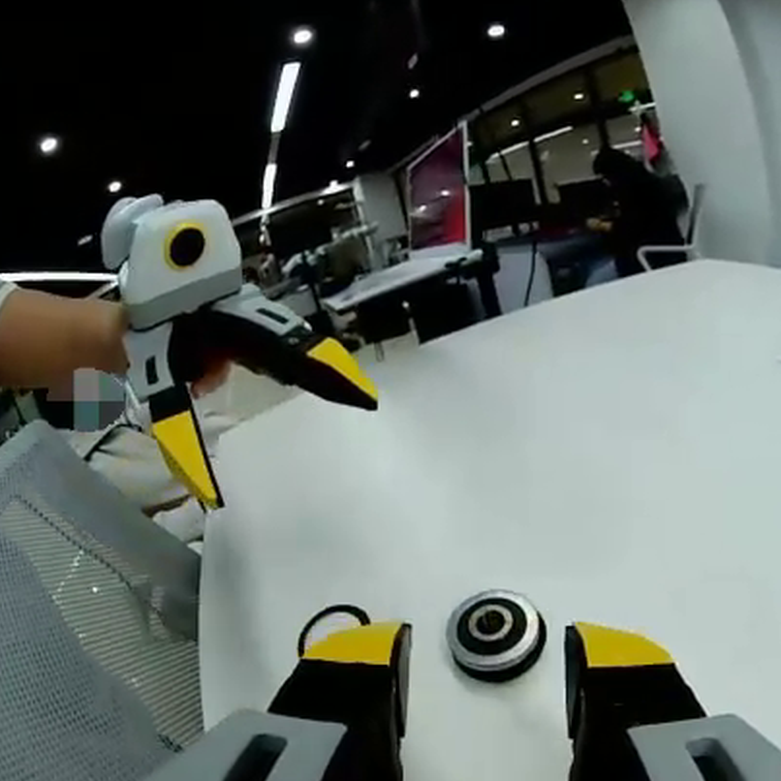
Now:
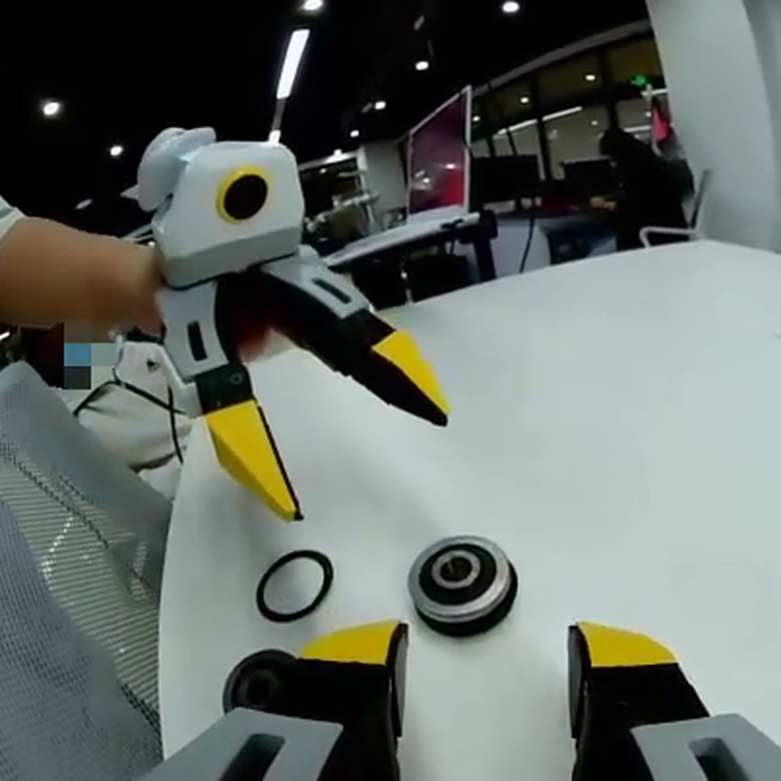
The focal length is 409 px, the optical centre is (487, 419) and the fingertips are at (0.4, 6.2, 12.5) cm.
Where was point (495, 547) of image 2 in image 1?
[524, 599]
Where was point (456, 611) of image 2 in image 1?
[490, 661]
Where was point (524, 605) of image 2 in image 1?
[549, 649]
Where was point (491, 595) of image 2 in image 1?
[522, 647]
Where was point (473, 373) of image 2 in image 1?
[477, 408]
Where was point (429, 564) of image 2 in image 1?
[465, 618]
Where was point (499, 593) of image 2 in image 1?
[529, 644]
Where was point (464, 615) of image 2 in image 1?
[497, 665]
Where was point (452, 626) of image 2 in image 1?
[486, 674]
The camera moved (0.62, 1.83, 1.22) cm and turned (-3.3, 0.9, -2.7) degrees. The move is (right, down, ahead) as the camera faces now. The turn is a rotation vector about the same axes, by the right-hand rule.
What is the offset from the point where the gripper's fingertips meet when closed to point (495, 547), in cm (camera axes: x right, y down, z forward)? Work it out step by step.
Match in image 1: (524, 599)
Lens distortion: too large to triangulate
Depth by eye ≈ 16.5 cm
Right of the camera = (x - centre x) · depth / focal length = (495 - 487) · 16.5 / 409 = 0.3 cm
Down from the camera = (y - centre y) · depth / focal length = (547 - 419) · 16.5 / 409 = 5.2 cm
From the fingertips = (right, down, depth) - fingertips = (0.3, 5.2, 16.5) - (0.4, 6.2, 12.5) = (-0.1, -1.0, 4.0) cm
Between the fingers? no
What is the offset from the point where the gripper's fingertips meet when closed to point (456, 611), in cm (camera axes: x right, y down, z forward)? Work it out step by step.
Match in image 1: (490, 661)
Lens distortion: too large to triangulate
Depth by eye ≈ 14.2 cm
Right of the camera ≈ -1.2 cm
Down from the camera ≈ 7.2 cm
From the fingertips = (right, down, depth) - fingertips = (-1.2, 7.2, 14.2) - (0.4, 6.2, 12.5) = (-1.6, 1.0, 1.7) cm
Between the fingers? no
